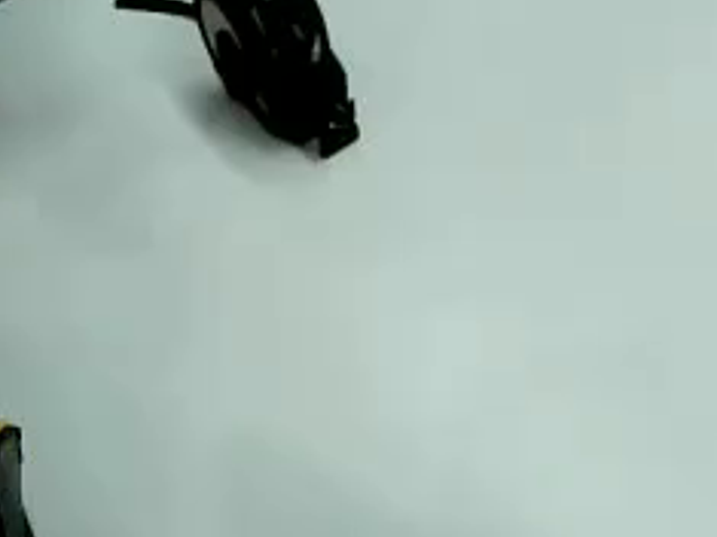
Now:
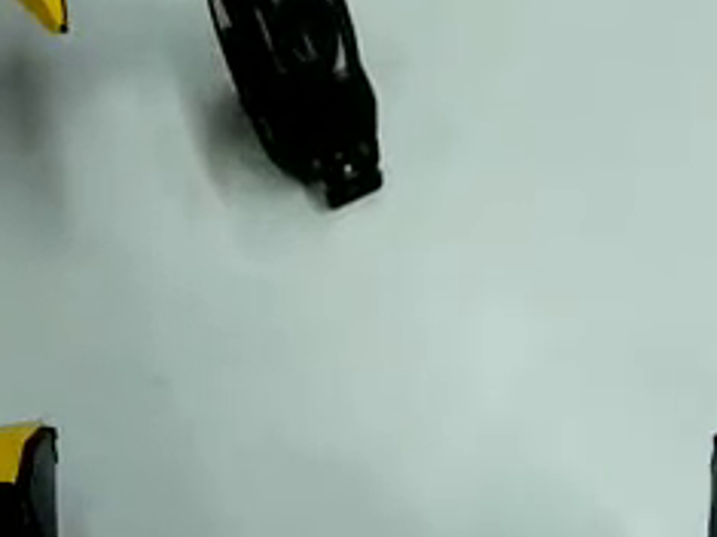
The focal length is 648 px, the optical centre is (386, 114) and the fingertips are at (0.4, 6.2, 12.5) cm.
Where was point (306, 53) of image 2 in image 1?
[296, 36]
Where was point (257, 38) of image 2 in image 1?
[254, 31]
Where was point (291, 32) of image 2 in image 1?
[281, 23]
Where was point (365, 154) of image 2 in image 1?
[342, 112]
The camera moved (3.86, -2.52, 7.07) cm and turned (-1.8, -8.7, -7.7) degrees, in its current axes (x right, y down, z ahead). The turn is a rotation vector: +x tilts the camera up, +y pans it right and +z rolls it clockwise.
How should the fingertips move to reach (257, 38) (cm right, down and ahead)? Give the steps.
Match in image 1: (254, 31)
Lens distortion: small
Corrected for the turn = (254, 31) rotated by (1.8, 8.7, 7.7) degrees = (367, 2)
Shift in x = 367 - 257 = 110 px
Pixels from centre = 367 - 386 = -19 px
Depth = (focal length · move right - pixels from centre · move ahead) / shift = (648 · 3.86 - (-19) · 7.07) / 110 = (2501.28 - (-134.33)) / 110 = 2635.61 / 110 = 24.0 cm
Right of the camera = (x - centre x) · depth / focal length = (257 - 386) · 24.0 / 648 = -4.8 cm
Down from the camera = (y - centre y) · depth / focal length = (38 - 114) · 24.0 / 648 = -2.8 cm
Offset = (right, down, depth) - fingertips = (-4.8, -2.8, 24.0) - (0.4, 6.2, 12.5) = (-5.2, -9.0, 11.5) cm
If I closed now, would that point be between the fingertips? no
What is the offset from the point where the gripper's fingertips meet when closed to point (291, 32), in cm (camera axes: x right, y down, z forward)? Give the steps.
Match in image 1: (281, 23)
Lens distortion: small
Corrected for the turn = (281, 23) rotated by (1.8, 8.7, 7.7) degrees = (394, -3)
Shift in x = 394 - 291 = 103 px
Pixels from centre = 394 - 386 = 8 px
Depth = (focal length · move right - pixels from centre · move ahead) / shift = (648 · 3.86 - 8 · 7.07) / 103 = (2501.28 - 56.56) / 103 = 2444.72 / 103 = 23.7 cm
Right of the camera = (x - centre x) · depth / focal length = (291 - 386) · 23.7 / 648 = -3.5 cm
Down from the camera = (y - centre y) · depth / focal length = (32 - 114) · 23.7 / 648 = -3.0 cm
Offset = (right, down, depth) - fingertips = (-3.5, -3.0, 23.7) - (0.4, 6.2, 12.5) = (-3.9, -9.2, 11.2) cm
If I closed now, would that point be between the fingertips? no
